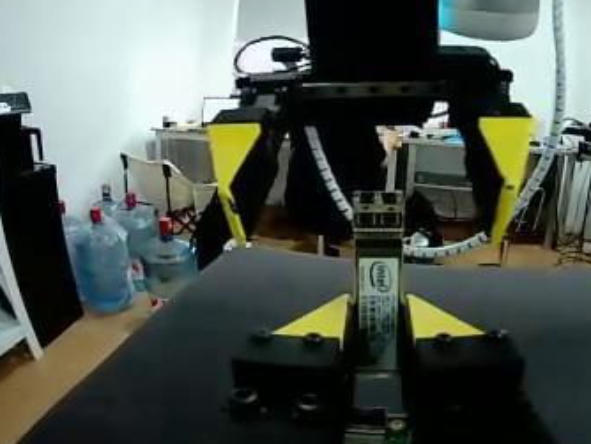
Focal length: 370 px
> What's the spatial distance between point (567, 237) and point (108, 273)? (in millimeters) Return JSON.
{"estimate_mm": 2772}
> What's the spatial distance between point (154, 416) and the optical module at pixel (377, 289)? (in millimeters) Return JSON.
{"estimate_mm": 285}
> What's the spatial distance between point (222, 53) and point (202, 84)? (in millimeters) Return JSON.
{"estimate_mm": 313}
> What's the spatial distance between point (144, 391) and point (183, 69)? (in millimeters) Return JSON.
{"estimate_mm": 2879}
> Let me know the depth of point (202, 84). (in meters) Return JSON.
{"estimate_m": 3.046}
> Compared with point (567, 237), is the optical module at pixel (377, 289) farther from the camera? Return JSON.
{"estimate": false}
